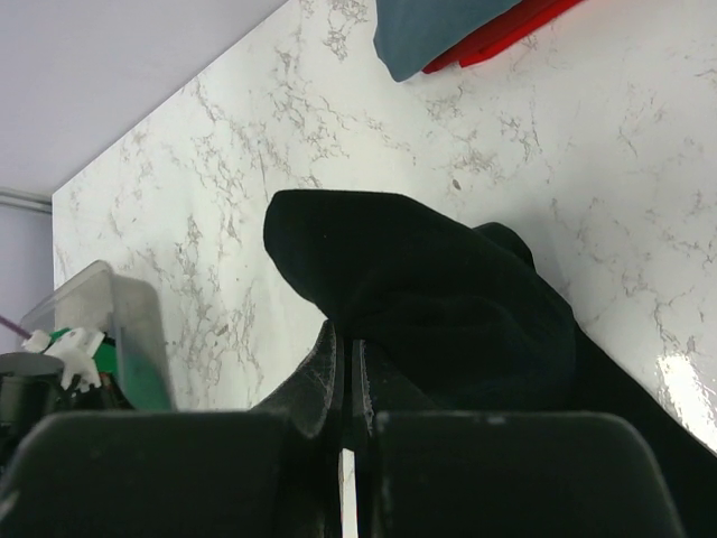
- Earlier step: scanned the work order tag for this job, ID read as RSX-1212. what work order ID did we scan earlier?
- The scanned work order ID was RSX-1212.
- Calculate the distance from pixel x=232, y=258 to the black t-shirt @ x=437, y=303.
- around 0.462 m
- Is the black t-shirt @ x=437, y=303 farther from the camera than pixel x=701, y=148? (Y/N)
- N
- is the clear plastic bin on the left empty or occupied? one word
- Occupied
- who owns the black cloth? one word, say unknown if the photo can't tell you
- Unknown
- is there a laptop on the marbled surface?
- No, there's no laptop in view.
